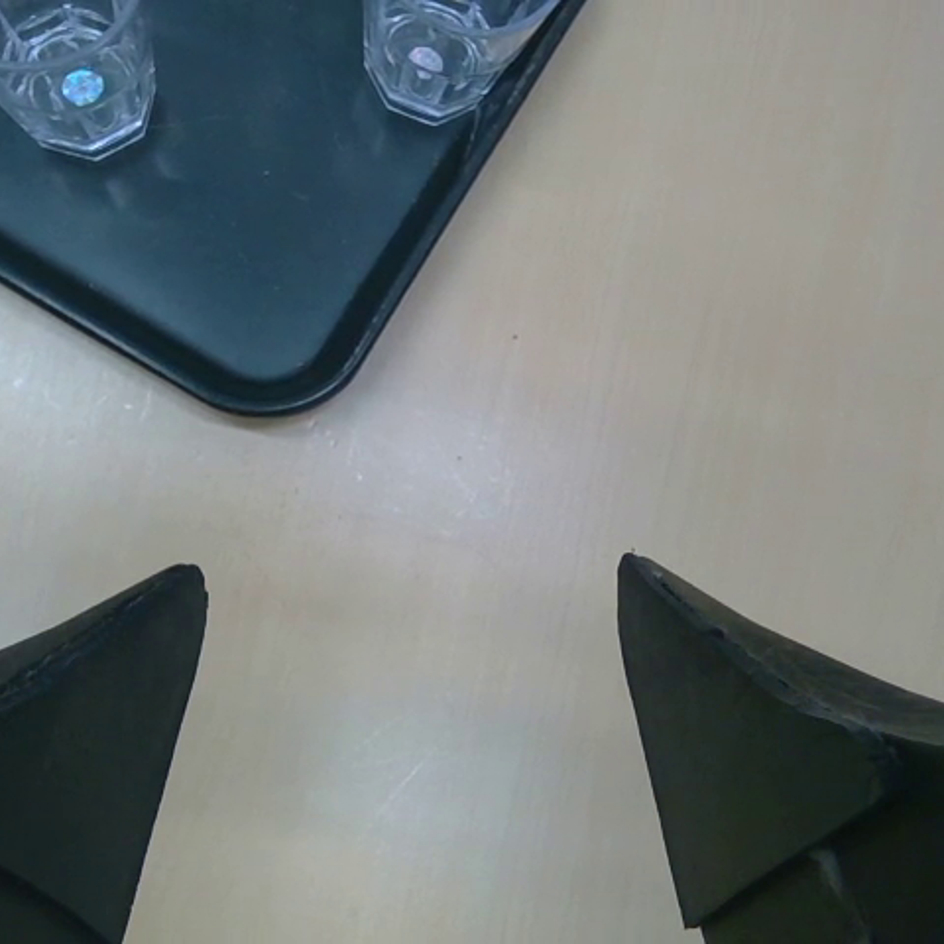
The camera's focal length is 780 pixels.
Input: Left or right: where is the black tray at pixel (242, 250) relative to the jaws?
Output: That's left.
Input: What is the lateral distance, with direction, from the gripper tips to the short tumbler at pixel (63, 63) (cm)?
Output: Close to 9.9 cm to the left.
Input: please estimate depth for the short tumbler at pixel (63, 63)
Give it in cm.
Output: Roughly 21.7 cm.
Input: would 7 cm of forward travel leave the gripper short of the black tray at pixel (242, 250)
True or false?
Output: True.
